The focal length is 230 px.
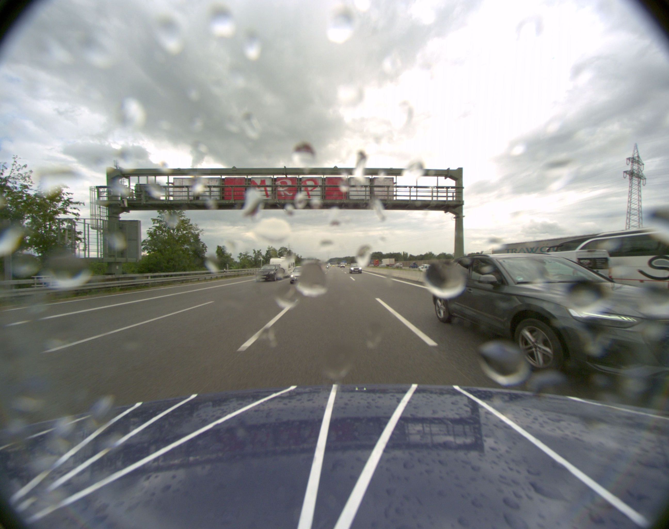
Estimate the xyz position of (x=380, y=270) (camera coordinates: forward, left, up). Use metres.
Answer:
(36.05, -6.83, -0.49)

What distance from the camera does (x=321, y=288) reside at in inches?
630

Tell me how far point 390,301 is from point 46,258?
35383mm

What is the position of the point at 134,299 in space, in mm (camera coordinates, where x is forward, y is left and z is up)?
(12774, 10953, -1749)

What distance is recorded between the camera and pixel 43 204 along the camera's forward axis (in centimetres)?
2281

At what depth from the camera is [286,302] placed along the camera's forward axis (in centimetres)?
1053

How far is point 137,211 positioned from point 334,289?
50.3ft

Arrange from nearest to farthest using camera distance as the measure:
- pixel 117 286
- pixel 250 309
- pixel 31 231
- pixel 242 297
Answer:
pixel 250 309, pixel 242 297, pixel 117 286, pixel 31 231

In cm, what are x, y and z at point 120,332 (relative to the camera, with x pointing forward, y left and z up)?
(628, 575, -174)

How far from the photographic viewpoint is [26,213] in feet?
91.3

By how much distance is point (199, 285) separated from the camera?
20.8 meters

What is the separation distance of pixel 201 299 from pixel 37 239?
25902mm

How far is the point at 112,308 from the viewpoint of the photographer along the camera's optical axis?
10024mm

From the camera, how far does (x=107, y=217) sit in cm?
1679

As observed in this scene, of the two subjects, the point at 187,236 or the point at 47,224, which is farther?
the point at 187,236

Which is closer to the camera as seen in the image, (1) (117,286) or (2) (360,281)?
(1) (117,286)

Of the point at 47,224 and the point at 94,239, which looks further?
the point at 47,224

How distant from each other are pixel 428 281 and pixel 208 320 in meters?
6.82

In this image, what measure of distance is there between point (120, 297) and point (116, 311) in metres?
5.97

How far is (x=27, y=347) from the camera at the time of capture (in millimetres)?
5202

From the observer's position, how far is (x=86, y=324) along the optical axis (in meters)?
7.34

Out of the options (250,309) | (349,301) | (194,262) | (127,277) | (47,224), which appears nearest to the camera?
(250,309)

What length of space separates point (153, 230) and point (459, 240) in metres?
48.5
